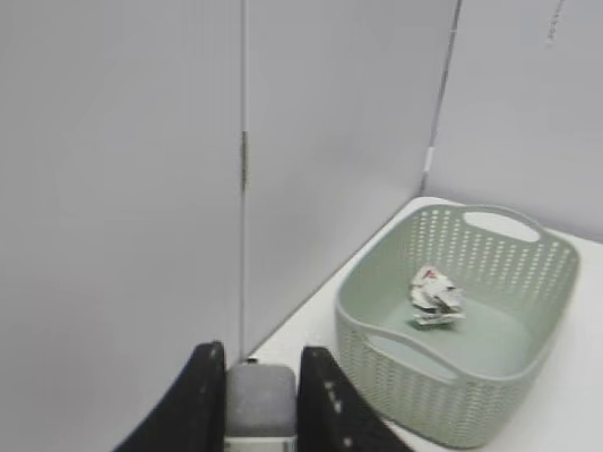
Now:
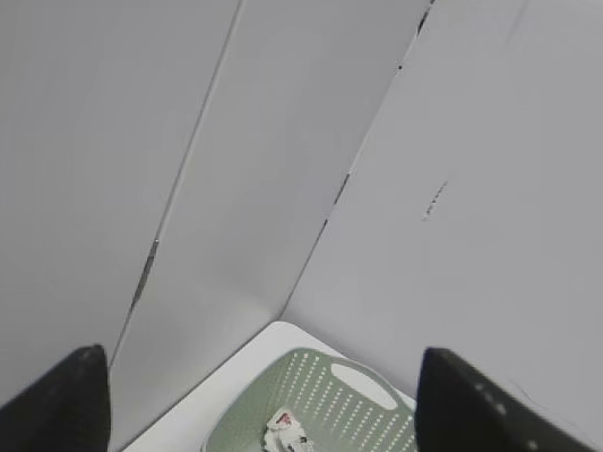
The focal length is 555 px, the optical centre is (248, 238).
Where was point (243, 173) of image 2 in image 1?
[314, 49]
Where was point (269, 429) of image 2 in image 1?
[415, 286]
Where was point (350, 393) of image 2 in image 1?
[489, 236]
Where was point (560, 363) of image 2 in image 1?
out of view
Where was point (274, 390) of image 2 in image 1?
[410, 249]
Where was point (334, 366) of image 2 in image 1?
[467, 215]
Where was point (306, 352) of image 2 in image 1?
[435, 209]
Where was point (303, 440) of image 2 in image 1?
[450, 289]
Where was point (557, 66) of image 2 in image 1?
out of view
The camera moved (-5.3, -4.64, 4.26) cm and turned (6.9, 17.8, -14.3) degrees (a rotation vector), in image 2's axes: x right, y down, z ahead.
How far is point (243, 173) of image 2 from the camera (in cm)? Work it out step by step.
Same point in image 1: (314, 49)
Lens distortion: small
Without the rotation = (314, 49) rotated by (-6.9, -17.8, 14.3) degrees = (178, 121)
Shift in x = 178 - 243 = -65 px
Pixels from centre = 178 - 248 = -70 px
Depth = (focal length × move right - pixels from centre × move ahead) / shift = (555 × (-5.3) - (-70) × 4.26) / (-65) = (-2941.5 - (-298.2)) / (-65) = -2643.3 / (-65) = 40.7 cm
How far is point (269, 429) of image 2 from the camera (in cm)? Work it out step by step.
Same point in image 1: (415, 286)
Lens distortion: small
Without the rotation = (415, 286) rotated by (-6.9, -17.8, 14.3) degrees = (216, 369)
Shift in y = 369 - 429 = -60 px
Pixels from centre = 369 - 238 = 131 px
Depth = (focal length × move down - pixels from centre × move ahead) / shift = (555 × (-4.64) - 131 × 4.26) / (-60) = (-2575.2 - 558.06) / (-60) = -3133.26 / (-60) = 52.2 cm
